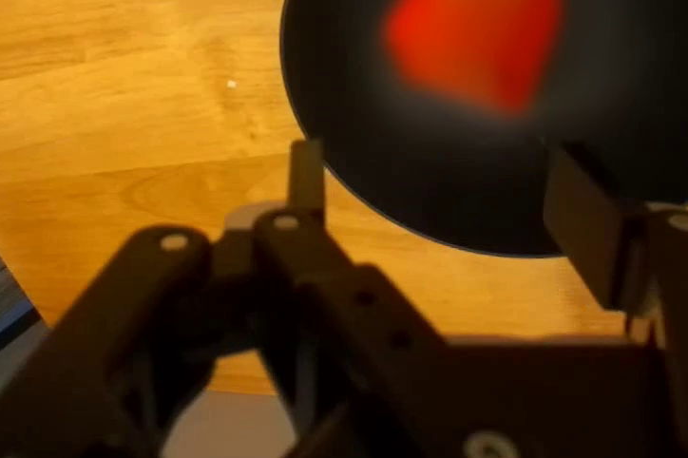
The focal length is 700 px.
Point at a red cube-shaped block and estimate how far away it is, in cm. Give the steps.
Position in the image: (476, 33)
Edges: (394, 4), (550, 56)
Size in pixels = √((550 - 394)² + (56 - 4)²) = 164 px
Physical size ≈ 7.0 cm
Distance from the camera = focal length · physical size / size in pixels = 700 · 7.0 / 164 = 29.9 cm
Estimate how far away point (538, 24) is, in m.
0.29
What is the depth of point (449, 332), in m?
0.43
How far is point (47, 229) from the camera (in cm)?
55.8
